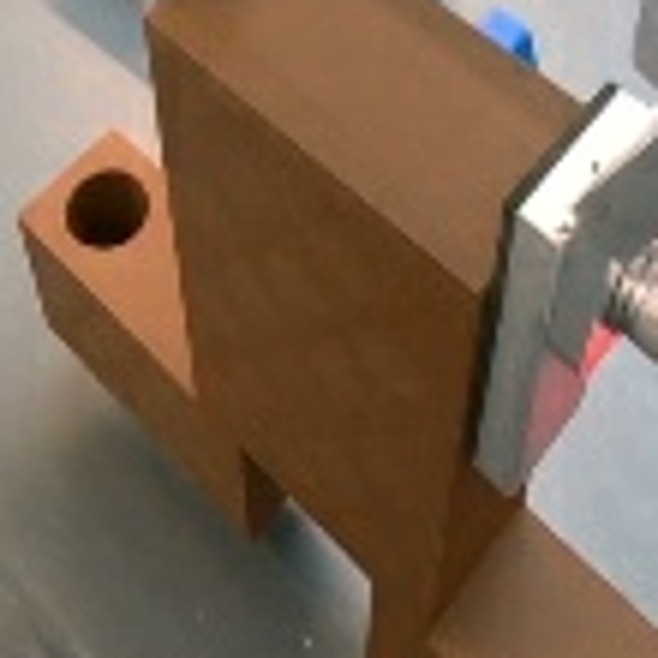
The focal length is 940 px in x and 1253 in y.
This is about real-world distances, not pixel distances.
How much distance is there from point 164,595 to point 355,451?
0.087 m

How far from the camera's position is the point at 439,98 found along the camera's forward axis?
0.129m

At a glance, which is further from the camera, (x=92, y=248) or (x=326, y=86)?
(x=92, y=248)

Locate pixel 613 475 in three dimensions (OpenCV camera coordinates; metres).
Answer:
(0.071, 0.028, 0.235)

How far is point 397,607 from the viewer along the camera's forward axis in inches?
6.67

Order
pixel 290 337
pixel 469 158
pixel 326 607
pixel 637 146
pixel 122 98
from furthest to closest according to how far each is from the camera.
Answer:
pixel 122 98, pixel 326 607, pixel 290 337, pixel 469 158, pixel 637 146

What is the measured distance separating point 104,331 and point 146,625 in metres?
0.053

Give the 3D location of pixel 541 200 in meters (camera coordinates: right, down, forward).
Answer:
(0.024, -0.011, 0.108)

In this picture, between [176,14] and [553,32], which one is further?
[553,32]

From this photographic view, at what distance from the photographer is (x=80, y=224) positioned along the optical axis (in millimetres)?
229

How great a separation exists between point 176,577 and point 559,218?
143 millimetres

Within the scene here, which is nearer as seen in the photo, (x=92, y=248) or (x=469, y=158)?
(x=469, y=158)

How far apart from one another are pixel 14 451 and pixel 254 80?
0.139 meters

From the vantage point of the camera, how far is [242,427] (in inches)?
7.15

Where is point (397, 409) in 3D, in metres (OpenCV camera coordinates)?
(0.010, 0.009, 0.137)

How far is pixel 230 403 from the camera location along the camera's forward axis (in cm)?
18.0

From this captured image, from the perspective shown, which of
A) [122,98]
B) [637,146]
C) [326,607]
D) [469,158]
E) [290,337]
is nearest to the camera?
[637,146]

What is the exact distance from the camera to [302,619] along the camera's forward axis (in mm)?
217

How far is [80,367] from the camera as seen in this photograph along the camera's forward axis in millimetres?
252

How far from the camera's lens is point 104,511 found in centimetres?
23.1

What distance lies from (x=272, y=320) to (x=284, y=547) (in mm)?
85

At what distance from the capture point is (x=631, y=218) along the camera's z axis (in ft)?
0.342
